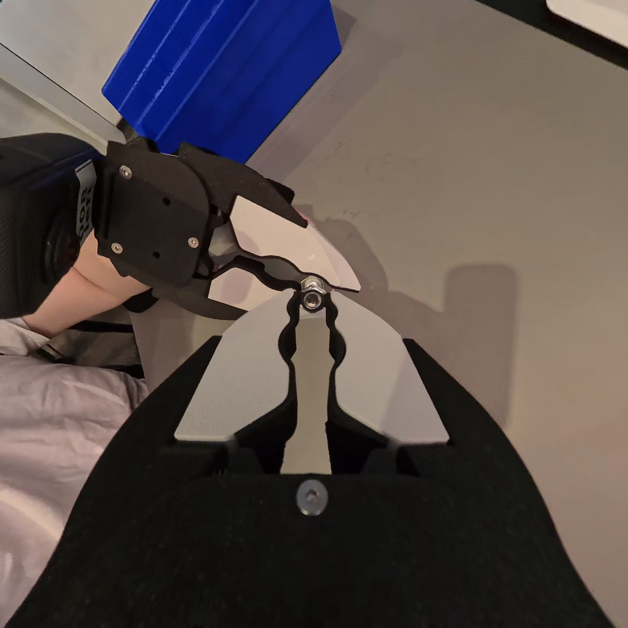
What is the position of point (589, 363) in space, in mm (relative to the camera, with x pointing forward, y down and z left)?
(175, 33, -183)

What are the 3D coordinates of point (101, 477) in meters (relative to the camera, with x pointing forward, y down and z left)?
(0.055, 0.034, 0.044)

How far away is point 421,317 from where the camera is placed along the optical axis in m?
0.23

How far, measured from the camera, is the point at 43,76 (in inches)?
69.19

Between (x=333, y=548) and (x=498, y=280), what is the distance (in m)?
0.23

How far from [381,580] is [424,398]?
0.138ft

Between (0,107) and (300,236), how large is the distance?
277.2 cm

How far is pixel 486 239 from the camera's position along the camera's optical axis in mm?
215

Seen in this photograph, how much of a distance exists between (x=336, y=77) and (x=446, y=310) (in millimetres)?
310

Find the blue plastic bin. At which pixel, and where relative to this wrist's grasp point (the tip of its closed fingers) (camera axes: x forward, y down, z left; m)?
[224,71], offset (0.125, -0.237, 0.090)

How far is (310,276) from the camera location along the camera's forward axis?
0.543 feet

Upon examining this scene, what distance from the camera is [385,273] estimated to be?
249 millimetres

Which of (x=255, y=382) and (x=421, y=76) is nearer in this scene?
(x=255, y=382)

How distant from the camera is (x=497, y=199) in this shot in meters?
0.22

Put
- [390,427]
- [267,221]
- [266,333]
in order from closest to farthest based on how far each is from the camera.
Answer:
1. [390,427]
2. [266,333]
3. [267,221]

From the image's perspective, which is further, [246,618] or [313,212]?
[313,212]

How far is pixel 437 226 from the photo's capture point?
23.4cm

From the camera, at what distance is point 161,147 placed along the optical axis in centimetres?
29.4
